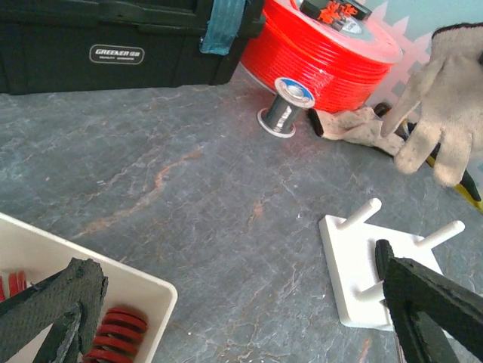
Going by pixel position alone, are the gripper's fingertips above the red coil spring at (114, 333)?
Yes.
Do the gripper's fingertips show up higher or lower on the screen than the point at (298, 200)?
Lower.
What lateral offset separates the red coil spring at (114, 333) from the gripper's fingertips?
8.5 cm to the left.
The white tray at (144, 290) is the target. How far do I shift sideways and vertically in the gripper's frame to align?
6.4 cm to the left / 6.4 cm down.
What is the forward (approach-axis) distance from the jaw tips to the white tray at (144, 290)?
About 6.2 cm.
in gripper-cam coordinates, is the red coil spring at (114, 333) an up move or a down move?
Down.
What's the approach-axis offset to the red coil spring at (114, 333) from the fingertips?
About 5.3 cm.
